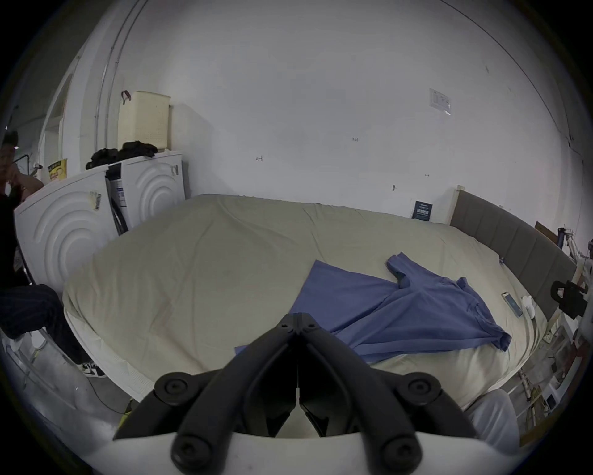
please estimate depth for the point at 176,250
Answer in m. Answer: Estimated at 0.51 m.
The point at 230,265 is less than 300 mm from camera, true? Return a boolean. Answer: False
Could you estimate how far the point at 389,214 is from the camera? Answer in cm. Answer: Estimated at 113 cm.
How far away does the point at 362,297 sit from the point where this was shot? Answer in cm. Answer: Estimated at 40 cm.
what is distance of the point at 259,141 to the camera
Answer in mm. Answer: The point at 259,141 sits about 1086 mm away.
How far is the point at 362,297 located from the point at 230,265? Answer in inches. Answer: Around 14 in, point to point.
